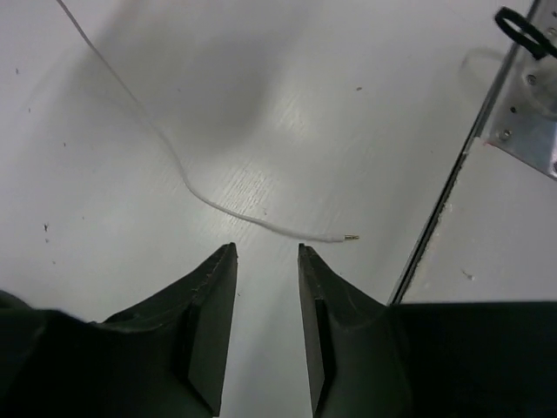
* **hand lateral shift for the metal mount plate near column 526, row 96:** right 0.240 metres
